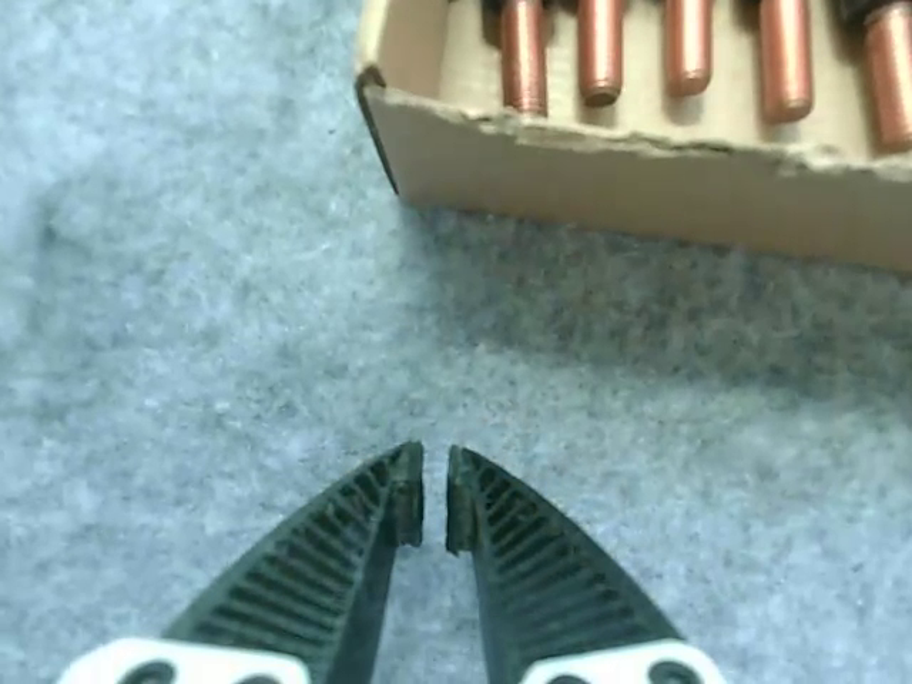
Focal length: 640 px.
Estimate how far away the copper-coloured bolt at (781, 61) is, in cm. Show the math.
Physical size: about 1.0 cm
Edge pixels: (761, 62), (810, 60)
Apparent size = sqrt((810 - 761)^2 + (62 - 60)^2) = 49 px
Depth = focal length * physical size / apparent size = 640 * 1.0 / 49 = 13.1 cm
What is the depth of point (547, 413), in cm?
13.8
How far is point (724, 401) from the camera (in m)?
0.138
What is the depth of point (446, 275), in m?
0.141
